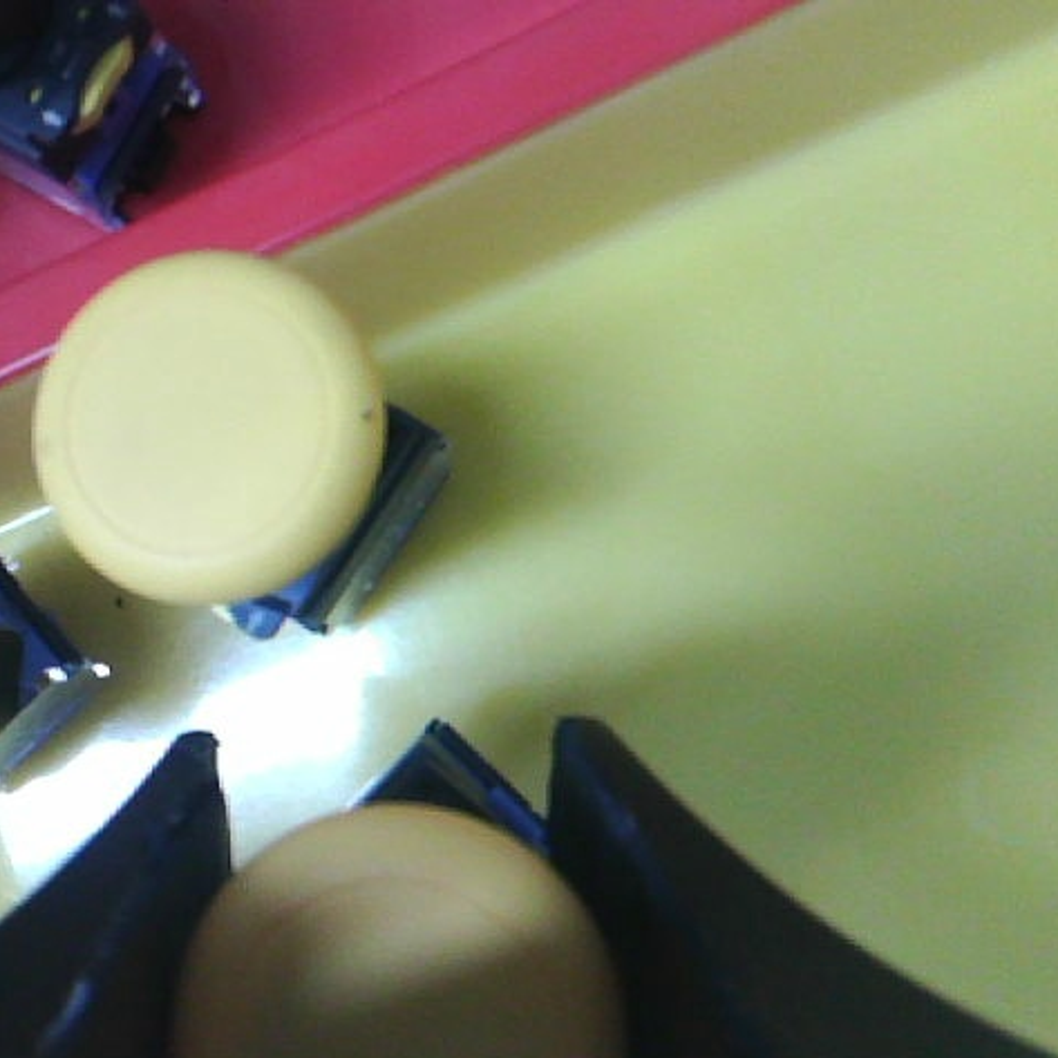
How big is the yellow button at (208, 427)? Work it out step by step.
Actual size ≈ 3.8 cm
Edge pixels: (55, 504), (365, 349)
Size in pixels = √((365 - 55)² + (504 - 349)²) = 347 px
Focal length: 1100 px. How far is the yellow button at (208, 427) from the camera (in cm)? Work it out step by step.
Depth = focal length × actual size / size in pixels = 1100 × 3.8 / 347 = 12.0 cm
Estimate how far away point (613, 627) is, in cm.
18.5
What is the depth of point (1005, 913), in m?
0.172
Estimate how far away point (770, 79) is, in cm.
17.4
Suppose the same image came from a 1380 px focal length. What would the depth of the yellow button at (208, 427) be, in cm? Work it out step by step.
Depth = focal length × actual size / size in pixels = 1380 × 3.8 / 347 = 15.1 cm
